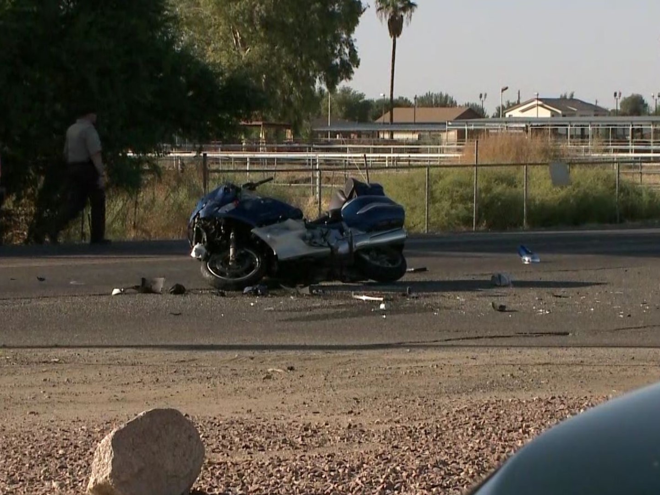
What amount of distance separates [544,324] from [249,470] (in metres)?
6.69

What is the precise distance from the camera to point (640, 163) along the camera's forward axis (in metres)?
35.0

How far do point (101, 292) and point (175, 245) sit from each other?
5.43 meters

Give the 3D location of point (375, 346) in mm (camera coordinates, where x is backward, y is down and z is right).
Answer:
(-11308, 848, 388)

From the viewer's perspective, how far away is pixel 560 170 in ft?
96.4

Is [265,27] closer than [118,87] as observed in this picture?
No

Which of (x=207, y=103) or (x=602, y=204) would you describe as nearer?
(x=207, y=103)

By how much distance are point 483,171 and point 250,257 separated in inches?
725

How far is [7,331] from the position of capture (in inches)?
482

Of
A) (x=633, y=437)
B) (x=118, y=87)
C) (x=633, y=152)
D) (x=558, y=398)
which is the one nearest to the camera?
(x=633, y=437)

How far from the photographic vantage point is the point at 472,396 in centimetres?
859

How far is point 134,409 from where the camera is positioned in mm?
8247

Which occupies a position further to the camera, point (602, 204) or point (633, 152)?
point (633, 152)

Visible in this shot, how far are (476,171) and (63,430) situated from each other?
21928mm

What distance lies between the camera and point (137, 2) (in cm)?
2254

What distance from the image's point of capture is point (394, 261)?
50.5 feet

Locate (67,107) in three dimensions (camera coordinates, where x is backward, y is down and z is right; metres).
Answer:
(-22.12, -2.33, -4.40)

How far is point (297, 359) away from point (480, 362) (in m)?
1.44

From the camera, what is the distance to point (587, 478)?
2.90 meters

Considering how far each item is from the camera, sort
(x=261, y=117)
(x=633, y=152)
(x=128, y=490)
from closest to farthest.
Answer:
(x=128, y=490) → (x=261, y=117) → (x=633, y=152)

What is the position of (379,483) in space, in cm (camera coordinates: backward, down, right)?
(-619, 111, 23)

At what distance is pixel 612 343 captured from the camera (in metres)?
11.6

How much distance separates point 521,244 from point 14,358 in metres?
12.3
